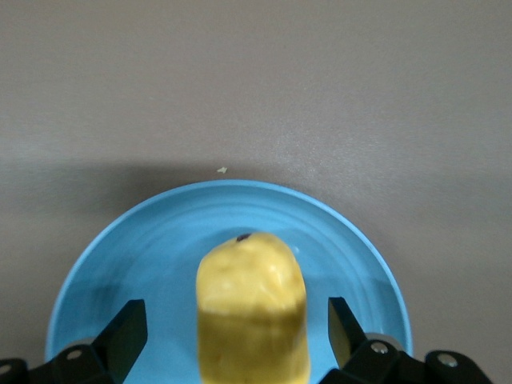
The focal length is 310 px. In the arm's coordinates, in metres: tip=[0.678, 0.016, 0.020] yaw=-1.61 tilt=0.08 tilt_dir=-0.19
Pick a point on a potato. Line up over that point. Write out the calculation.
Potato: pixel (251, 313)
Going straight down, the gripper lands at: (237, 305)
Gap right in the image ≈ 0.007 m
Gap up in the image ≈ 0.002 m
Image right, in the arm's axes = (cos(yaw), sin(yaw)) = (cos(-1.61), sin(-1.61)) = (-0.039, -0.999)
Image up, in the arm's axes = (-sin(yaw), cos(yaw)) = (0.999, -0.039)
Move = gap right · image right + gap up · image up = 0.007 · (-0.039, -0.999) + 0.002 · (0.999, -0.039) = (0.002, -0.007) m
Target = tip + move = (0.678, 0.016) + (0.002, -0.007) = (0.680, 0.009) m
Distance to move = √(0.002² + (-0.007)²) = 0.007 m
Already lined up (within 0.02 m)? 0.007 < 0.02, so yes
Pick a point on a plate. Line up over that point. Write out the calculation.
Plate: pixel (145, 256)
Going straight down, the gripper lands at: (237, 305)
Gap right in the image ≈ -0.054 m
Gap up in the image ≈ 0.024 m
Image right, in the arm's axes = (cos(yaw), sin(yaw)) = (cos(-1.61), sin(-1.61)) = (-0.039, -0.999)
Image up, in the arm's axes = (-sin(yaw), cos(yaw)) = (0.999, -0.039)
Move = gap right · image right + gap up · image up = -0.054 · (-0.039, -0.999) + 0.024 · (0.999, -0.039) = (0.026, 0.053) m
Target = tip + move = (0.678, 0.016) + (0.026, 0.053) = (0.704, 0.069) m
Distance to move = √(0.026² + 0.053²) = 0.059 m
Already lined up (within 0.02 m)? 0.059 ≥ 0.02, so no
